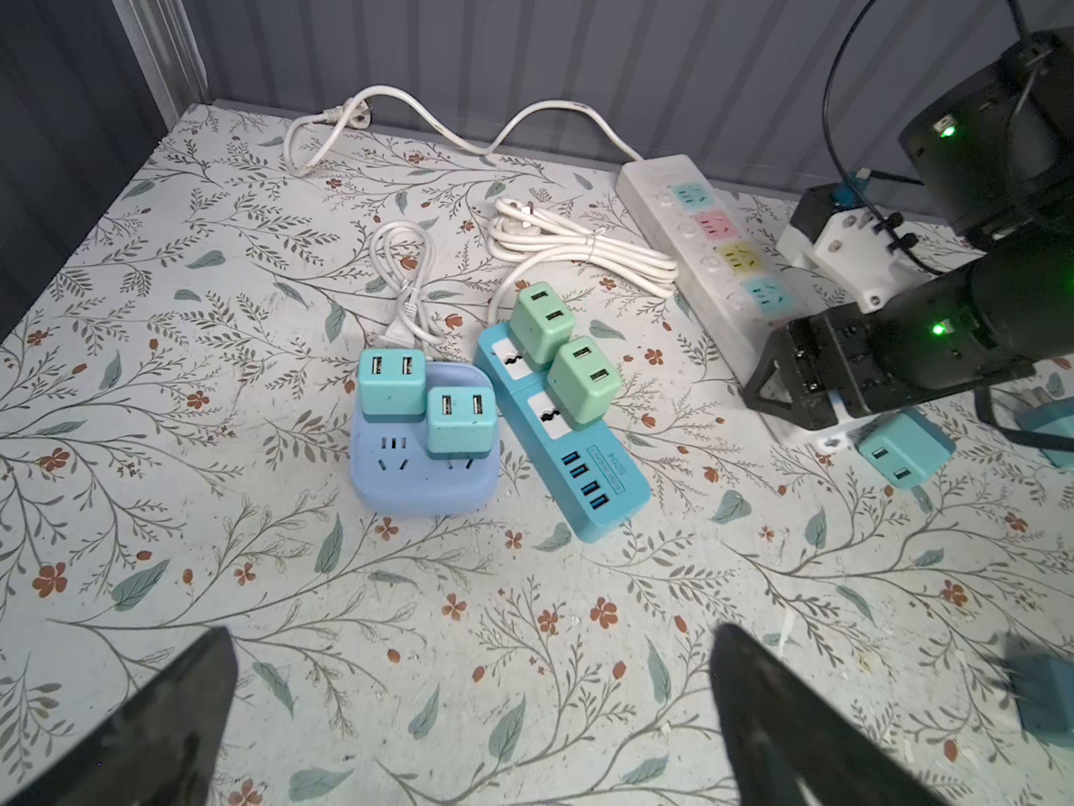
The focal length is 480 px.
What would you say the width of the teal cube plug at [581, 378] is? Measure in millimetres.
41 mm
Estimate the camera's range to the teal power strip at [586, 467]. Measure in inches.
12.4 in
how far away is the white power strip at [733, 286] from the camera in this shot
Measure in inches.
16.5 in
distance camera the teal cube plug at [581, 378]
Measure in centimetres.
29.3 cm
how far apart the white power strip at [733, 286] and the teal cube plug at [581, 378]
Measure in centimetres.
21.8 cm
